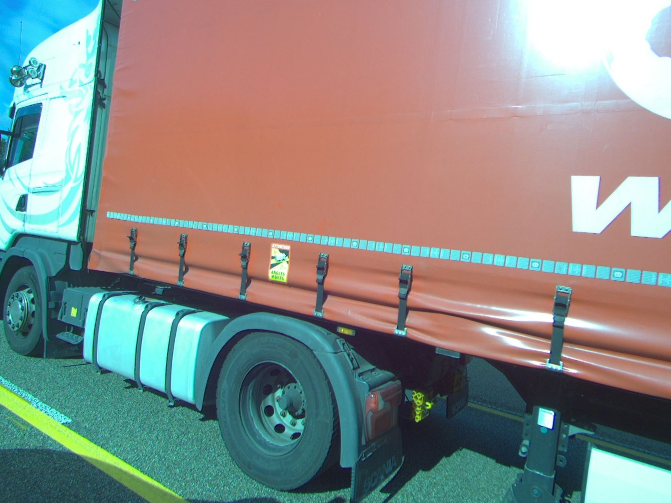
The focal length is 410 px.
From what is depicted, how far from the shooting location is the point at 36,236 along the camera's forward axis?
15.2ft

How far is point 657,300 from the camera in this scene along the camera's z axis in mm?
1990

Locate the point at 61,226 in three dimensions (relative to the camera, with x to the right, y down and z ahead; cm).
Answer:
(-278, -24, 431)

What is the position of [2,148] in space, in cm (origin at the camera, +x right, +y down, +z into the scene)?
(-395, -118, 507)

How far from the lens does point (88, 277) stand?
4564 mm

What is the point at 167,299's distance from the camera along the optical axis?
3.82 m

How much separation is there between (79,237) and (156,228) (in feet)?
3.28

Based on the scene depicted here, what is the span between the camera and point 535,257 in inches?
89.3

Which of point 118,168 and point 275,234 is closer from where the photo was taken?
point 275,234

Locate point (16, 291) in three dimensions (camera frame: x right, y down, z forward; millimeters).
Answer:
(-3614, 442, 4802)

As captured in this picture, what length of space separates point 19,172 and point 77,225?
154 centimetres

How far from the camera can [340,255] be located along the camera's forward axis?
113 inches

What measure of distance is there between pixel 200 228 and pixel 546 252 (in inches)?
90.5

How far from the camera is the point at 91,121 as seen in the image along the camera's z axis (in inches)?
164

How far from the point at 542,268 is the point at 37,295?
4.96 metres

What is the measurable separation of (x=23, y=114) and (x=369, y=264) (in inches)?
194

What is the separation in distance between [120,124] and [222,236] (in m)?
2.33

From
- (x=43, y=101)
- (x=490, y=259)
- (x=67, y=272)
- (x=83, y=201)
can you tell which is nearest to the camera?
(x=490, y=259)

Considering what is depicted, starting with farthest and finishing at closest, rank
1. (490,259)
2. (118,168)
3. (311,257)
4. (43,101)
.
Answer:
1. (43,101)
2. (118,168)
3. (311,257)
4. (490,259)

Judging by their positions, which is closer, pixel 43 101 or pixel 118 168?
pixel 118 168

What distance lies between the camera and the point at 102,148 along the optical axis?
4.34m

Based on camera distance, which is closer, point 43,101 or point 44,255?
point 44,255

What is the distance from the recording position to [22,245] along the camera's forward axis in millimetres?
4981
